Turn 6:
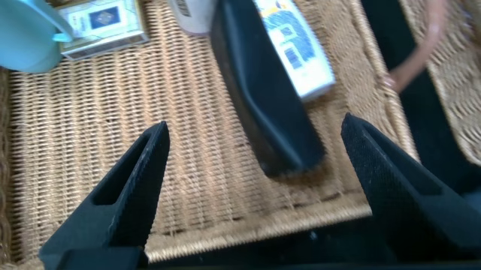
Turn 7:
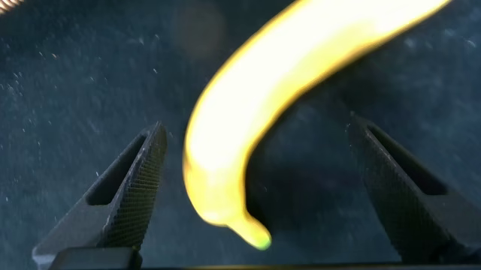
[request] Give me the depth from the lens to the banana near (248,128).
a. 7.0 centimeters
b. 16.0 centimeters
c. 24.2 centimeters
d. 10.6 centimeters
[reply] d
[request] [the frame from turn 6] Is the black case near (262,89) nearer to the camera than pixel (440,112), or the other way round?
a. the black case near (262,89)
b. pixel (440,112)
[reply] a
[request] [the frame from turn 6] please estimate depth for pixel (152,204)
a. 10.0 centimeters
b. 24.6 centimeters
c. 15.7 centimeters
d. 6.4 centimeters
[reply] a
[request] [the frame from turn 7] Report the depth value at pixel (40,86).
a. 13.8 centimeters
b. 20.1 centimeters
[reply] a
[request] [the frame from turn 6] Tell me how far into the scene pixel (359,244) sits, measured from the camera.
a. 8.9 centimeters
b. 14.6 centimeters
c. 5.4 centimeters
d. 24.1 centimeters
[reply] d
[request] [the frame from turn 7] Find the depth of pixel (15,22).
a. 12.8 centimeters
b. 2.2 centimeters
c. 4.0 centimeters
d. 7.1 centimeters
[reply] a
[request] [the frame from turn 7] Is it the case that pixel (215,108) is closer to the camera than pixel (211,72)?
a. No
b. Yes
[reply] b
